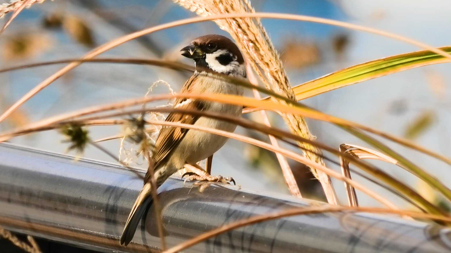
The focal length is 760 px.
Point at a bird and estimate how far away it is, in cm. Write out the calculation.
Location: (193, 140)
Edge pixels: (126, 245), (231, 41)
Size in pixels = sqrt((231 - 126)^2 + (245 - 41)^2) = 229 px
Actual size: about 13.0 cm
Depth = focal length * actual size / size in pixels = 760 * 13.0 / 229 = 43.1 cm
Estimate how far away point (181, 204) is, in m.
0.281
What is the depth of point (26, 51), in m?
0.588
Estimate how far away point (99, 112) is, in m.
0.240
